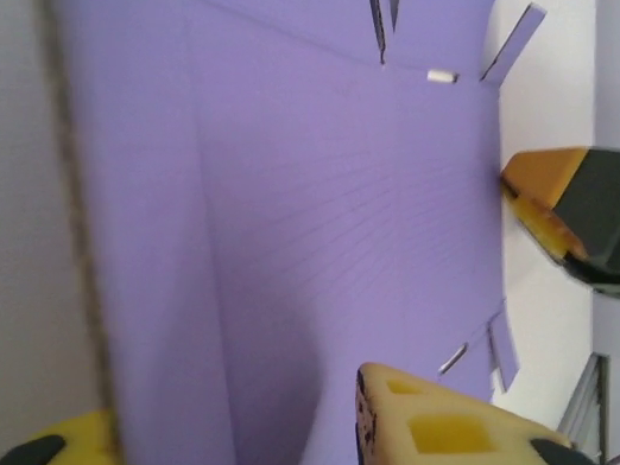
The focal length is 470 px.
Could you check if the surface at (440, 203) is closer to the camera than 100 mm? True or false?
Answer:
false
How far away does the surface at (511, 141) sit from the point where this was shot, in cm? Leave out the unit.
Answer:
31.3
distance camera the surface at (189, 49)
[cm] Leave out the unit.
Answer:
10.6
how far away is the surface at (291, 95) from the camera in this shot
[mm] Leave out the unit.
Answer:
138
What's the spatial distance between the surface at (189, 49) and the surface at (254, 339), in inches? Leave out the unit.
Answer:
3.0
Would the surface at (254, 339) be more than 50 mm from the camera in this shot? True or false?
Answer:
true
